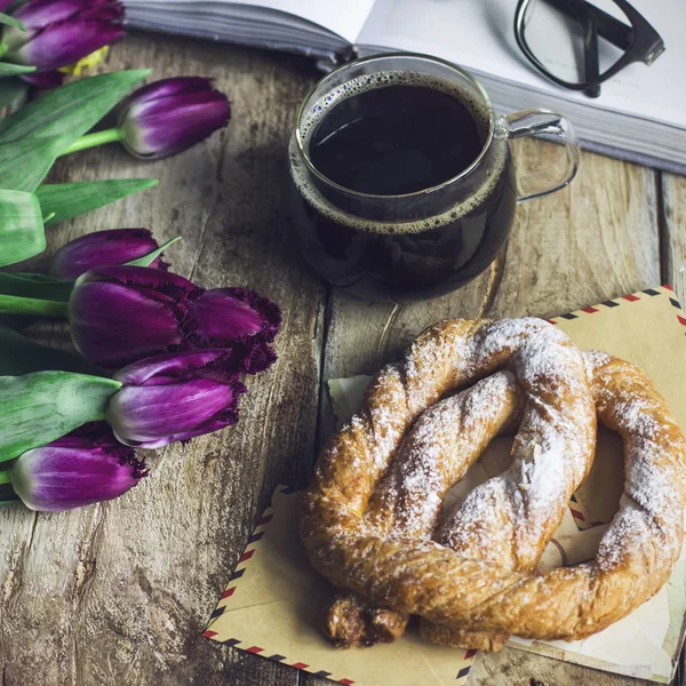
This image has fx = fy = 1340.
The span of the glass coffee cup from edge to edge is 11.5 centimeters.
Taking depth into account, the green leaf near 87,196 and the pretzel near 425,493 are 19.9 centimeters apart.
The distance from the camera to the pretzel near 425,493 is 49.9 centimeters.
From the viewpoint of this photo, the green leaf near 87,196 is 57.4 centimeters away.
